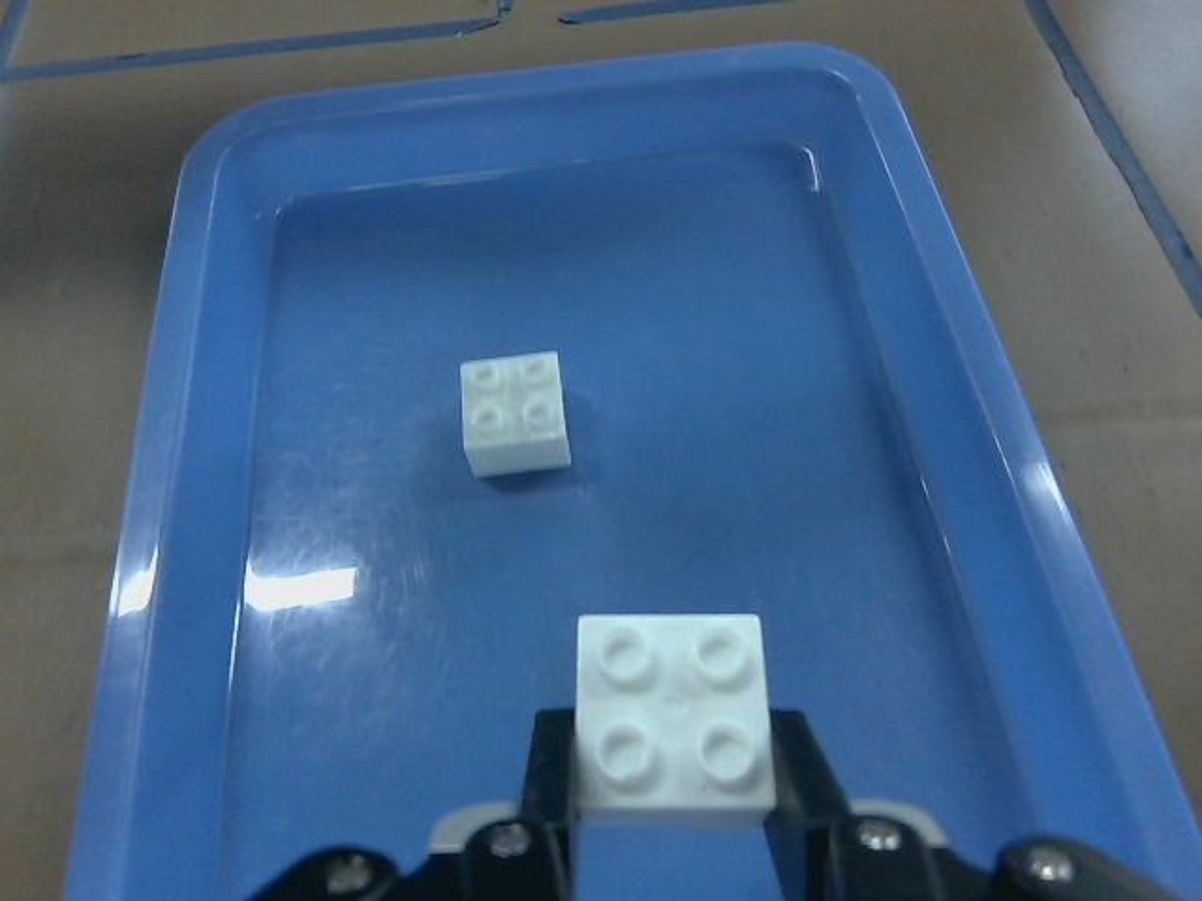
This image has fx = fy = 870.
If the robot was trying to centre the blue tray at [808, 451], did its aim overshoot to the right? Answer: No
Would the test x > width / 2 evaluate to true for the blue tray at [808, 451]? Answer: Yes
